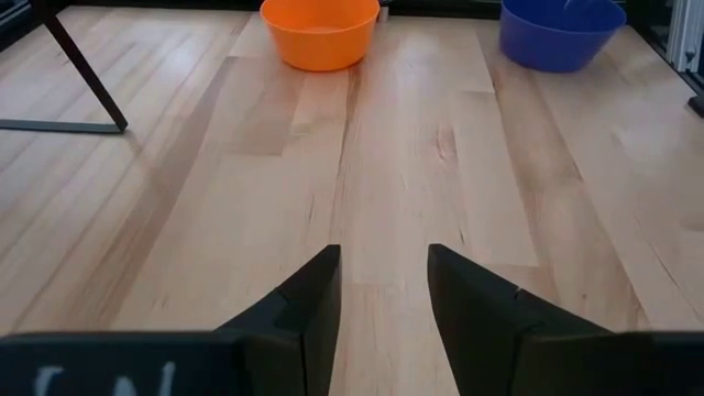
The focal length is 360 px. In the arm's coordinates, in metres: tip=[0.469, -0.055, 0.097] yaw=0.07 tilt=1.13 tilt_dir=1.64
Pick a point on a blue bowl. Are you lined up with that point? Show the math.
Blue bowl: pixel (556, 34)
Going straight down, the gripper lands at: (372, 377)
Gap right in the picture ≈ 0.177 m
Gap up in the picture ≈ 0.280 m
Picture right, in the arm's axes = (cos(yaw), sin(yaw)) = (cos(0.07), sin(0.07)) = (0.998, 0.070)
Picture up, in the arm's axes = (-sin(yaw), cos(yaw)) = (-0.070, 0.998)
Move = gap right · picture right + gap up · picture up = 0.177 · (0.998, 0.070) + 0.280 · (-0.070, 0.998) = (0.157, 0.292) m
New position = tip + move = (0.469, -0.055) + (0.157, 0.292) = (0.626, 0.237) m
Distance to move = √(0.157² + 0.292²) = 0.332 m
Lined up (within 0.02 m)? 0.332 ≥ 0.02, so no
